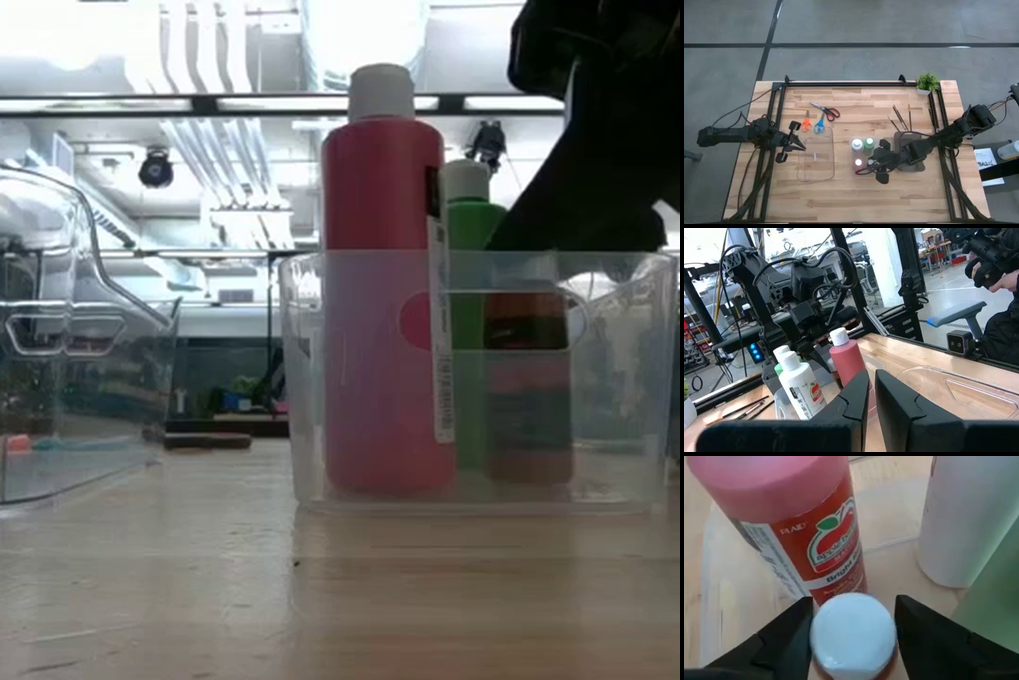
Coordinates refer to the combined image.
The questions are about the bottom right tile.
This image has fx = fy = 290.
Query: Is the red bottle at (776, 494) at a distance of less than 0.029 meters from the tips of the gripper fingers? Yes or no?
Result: No
